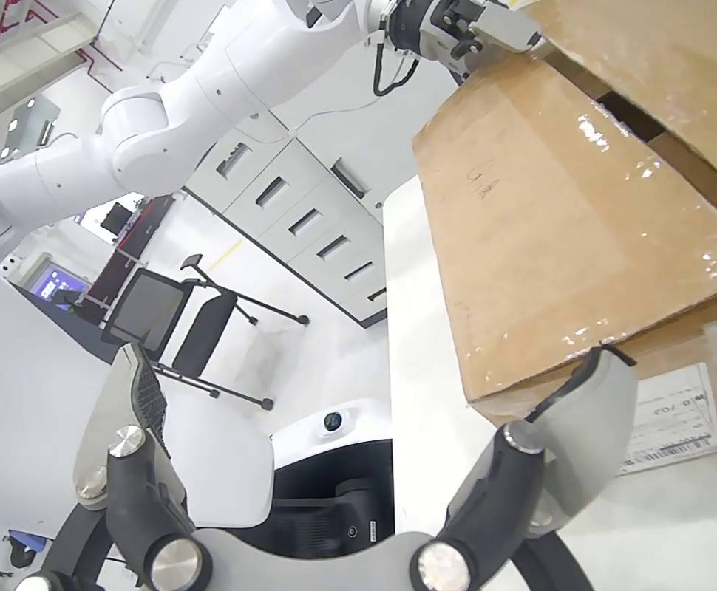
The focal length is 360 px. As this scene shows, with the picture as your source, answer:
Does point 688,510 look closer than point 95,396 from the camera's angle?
Yes

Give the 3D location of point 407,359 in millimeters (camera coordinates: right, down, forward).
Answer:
(58, 85, 434)

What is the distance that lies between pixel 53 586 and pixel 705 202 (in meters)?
0.242

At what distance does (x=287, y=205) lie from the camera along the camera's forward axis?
0.974 meters

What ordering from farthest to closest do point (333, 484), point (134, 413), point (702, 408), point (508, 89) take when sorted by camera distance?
point (333, 484), point (508, 89), point (702, 408), point (134, 413)

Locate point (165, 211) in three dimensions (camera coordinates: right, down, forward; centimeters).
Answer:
(-251.9, -102.6, 447.5)

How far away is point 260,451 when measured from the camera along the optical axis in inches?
19.42

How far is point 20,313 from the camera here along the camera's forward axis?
0.340 metres

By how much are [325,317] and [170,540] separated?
1.557 metres

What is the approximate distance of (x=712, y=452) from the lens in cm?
22.4

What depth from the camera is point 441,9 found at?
0.302 metres

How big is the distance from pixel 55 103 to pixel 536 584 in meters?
5.867

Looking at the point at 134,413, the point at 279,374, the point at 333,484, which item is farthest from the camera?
the point at 279,374

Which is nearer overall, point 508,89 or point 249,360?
point 508,89

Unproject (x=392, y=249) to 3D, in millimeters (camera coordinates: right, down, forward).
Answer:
(53, -61, 584)

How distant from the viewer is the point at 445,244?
0.253 meters

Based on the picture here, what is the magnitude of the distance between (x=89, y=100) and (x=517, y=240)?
581.4 centimetres

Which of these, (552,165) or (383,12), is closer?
(552,165)

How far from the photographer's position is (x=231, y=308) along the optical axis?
1430mm

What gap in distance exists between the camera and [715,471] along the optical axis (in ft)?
0.728

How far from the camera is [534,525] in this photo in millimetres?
72

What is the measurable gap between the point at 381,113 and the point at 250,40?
0.530 metres

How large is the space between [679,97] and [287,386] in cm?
150.0
